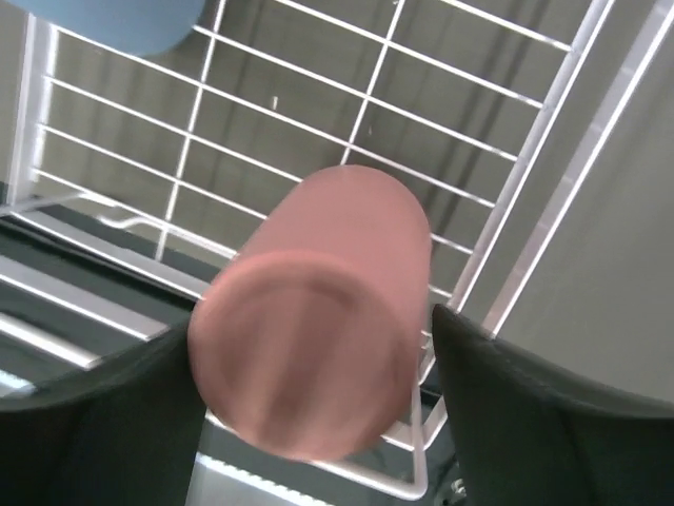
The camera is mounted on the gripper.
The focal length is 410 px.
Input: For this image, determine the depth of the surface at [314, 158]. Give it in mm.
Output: About 259 millimetres.
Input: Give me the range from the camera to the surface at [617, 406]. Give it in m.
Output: About 0.065 metres.
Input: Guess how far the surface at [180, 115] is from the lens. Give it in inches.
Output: About 10.4 inches.
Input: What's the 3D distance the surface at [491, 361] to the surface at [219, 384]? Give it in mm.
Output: About 67 millimetres.
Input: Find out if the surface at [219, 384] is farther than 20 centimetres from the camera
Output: No.
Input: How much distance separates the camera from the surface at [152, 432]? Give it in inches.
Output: About 3.4 inches.
